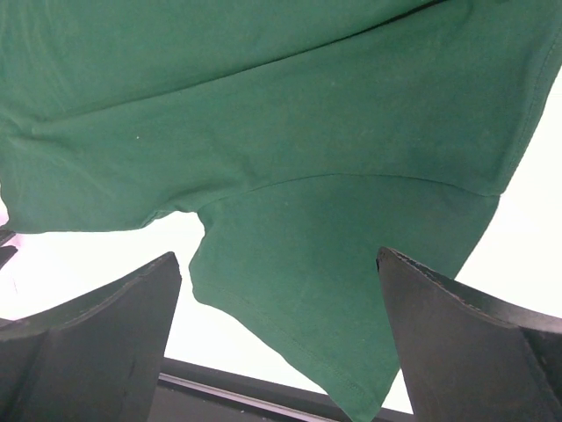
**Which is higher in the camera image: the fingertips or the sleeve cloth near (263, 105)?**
the sleeve cloth near (263, 105)

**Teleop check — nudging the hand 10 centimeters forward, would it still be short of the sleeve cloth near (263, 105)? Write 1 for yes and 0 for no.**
1

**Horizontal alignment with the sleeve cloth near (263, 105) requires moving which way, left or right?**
left

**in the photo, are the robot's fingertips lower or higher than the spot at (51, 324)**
higher

